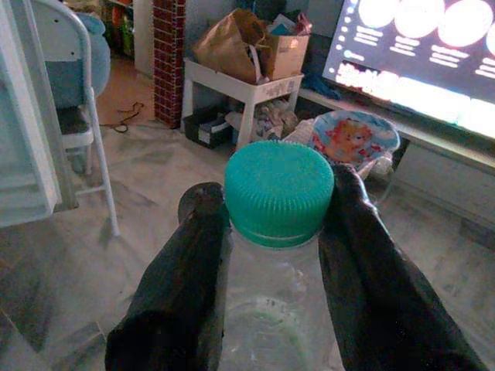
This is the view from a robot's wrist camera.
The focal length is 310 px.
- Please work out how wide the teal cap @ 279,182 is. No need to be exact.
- 3 centimetres.
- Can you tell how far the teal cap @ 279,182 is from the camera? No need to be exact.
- 8 centimetres.
